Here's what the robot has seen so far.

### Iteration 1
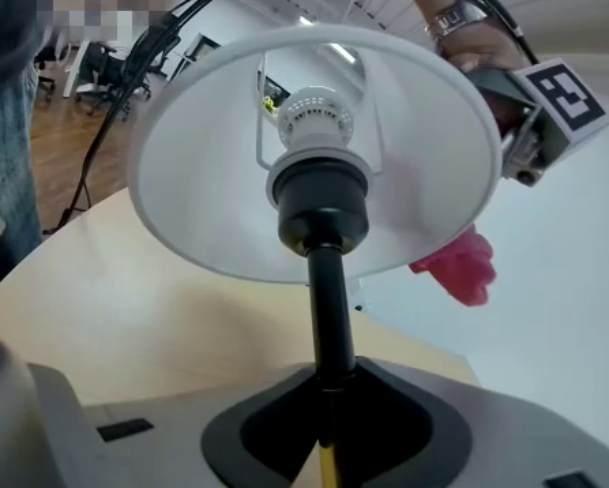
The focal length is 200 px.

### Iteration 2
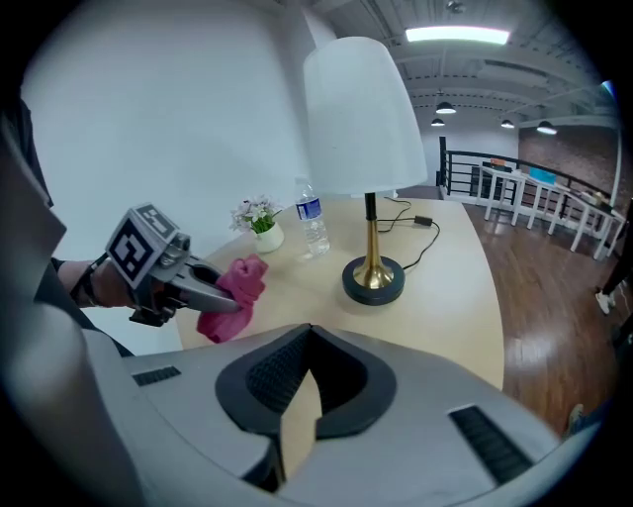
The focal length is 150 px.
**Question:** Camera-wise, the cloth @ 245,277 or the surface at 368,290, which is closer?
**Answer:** the cloth @ 245,277

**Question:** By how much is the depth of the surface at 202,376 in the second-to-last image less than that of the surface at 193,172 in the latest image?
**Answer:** 0.389 metres

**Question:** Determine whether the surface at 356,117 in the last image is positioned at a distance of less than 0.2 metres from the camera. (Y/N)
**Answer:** Y

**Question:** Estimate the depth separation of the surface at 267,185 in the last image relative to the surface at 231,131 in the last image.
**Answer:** 0.255 metres

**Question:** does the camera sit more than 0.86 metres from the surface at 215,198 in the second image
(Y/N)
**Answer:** N

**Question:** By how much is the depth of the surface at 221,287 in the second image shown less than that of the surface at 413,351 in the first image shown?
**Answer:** 0.193 metres

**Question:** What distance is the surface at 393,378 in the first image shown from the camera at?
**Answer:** 0.070 metres

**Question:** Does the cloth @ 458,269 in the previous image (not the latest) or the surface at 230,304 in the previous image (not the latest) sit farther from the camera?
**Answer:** the surface at 230,304 in the previous image (not the latest)

